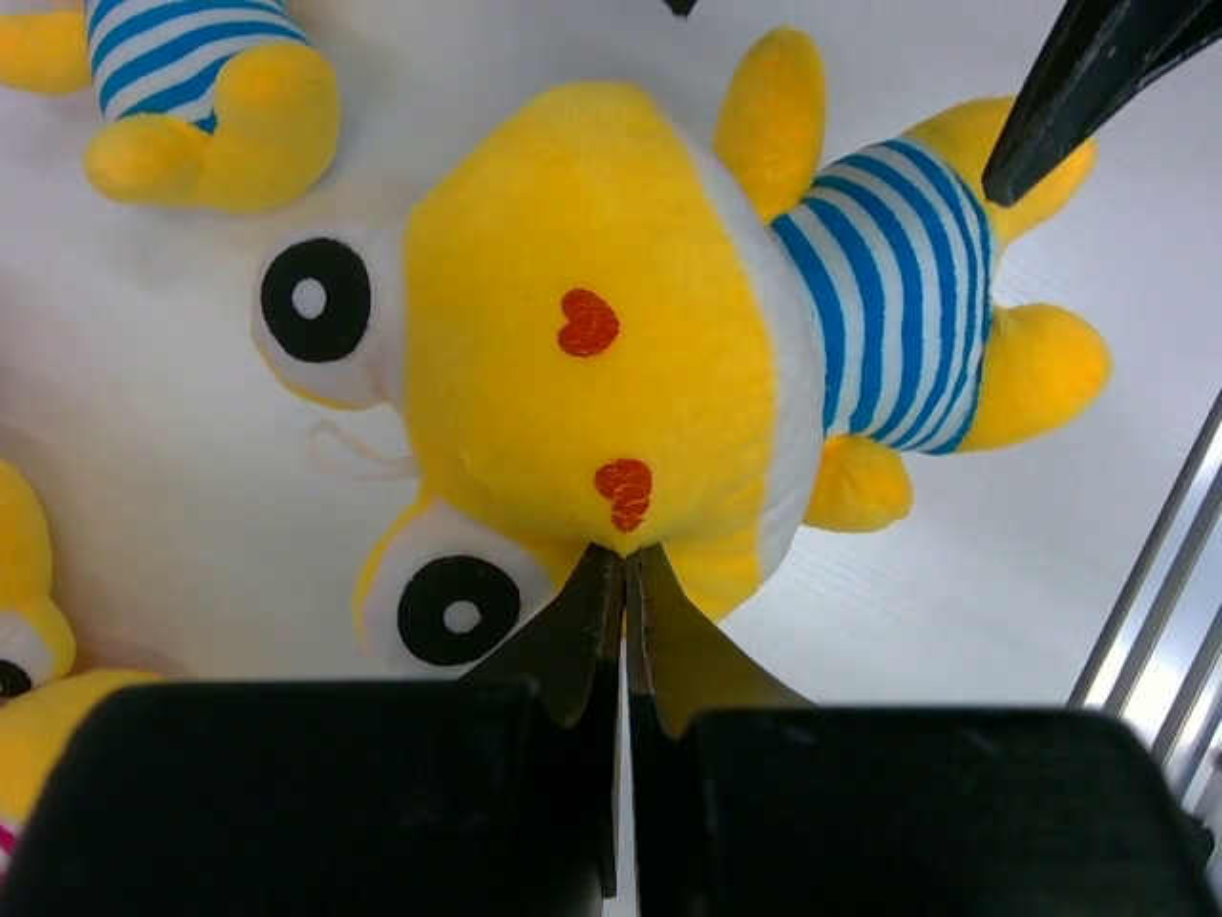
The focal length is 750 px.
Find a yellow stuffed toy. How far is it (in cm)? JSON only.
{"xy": [638, 335], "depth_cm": 12.4}
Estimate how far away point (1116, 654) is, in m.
0.347
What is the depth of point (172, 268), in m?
0.328
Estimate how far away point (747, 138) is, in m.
0.177
